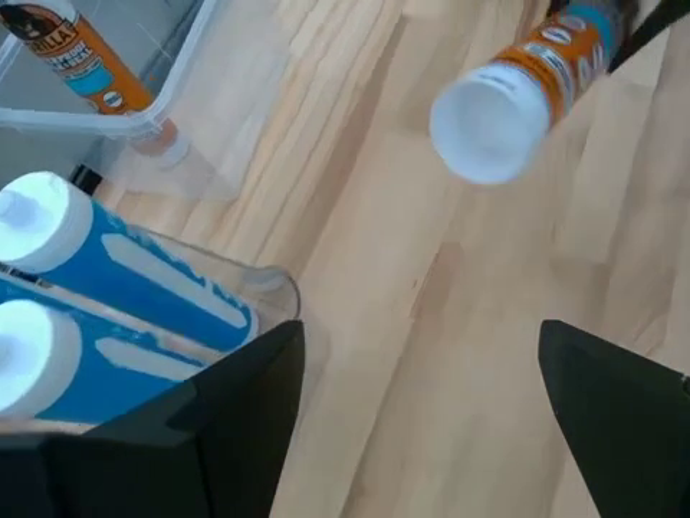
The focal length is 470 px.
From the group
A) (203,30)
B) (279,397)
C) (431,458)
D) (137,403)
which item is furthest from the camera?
(203,30)

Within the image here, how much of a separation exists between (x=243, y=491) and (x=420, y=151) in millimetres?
414

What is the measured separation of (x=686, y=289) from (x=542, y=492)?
7.59 inches

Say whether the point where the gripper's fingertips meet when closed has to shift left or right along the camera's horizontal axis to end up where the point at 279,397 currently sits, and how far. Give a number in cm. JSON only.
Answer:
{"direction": "left", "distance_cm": 3.1}

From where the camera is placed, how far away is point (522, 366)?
0.351m

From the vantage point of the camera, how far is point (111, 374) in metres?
0.232

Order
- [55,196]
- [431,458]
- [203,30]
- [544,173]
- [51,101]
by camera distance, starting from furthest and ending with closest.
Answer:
[51,101] → [544,173] → [203,30] → [431,458] → [55,196]

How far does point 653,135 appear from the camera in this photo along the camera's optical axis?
399 mm

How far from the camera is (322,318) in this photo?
409 mm

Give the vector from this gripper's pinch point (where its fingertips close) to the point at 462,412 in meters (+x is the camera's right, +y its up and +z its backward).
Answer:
(0.071, -0.097, -0.241)

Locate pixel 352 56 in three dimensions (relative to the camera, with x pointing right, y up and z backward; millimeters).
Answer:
(10, 227, -525)

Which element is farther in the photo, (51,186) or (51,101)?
(51,101)

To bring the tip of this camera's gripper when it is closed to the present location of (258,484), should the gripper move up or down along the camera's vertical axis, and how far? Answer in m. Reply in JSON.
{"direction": "down", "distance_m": 0.018}

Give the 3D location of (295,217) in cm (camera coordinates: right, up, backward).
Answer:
(-4.7, 4.0, -45.8)

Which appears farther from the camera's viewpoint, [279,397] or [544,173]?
[544,173]

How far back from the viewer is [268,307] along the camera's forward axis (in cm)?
42.6

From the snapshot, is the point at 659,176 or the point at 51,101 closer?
the point at 659,176

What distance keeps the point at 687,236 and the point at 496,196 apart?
0.520 ft

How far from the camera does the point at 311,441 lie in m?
0.370

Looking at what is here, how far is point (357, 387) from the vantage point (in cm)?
37.7

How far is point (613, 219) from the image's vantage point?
378 mm

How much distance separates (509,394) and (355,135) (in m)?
0.290

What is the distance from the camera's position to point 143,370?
25.5 cm

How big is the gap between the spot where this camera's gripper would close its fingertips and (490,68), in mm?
143

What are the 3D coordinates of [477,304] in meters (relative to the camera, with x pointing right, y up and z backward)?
(0.111, -0.038, -0.379)

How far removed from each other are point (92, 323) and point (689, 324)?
1.304ft

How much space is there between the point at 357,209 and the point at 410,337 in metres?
0.135
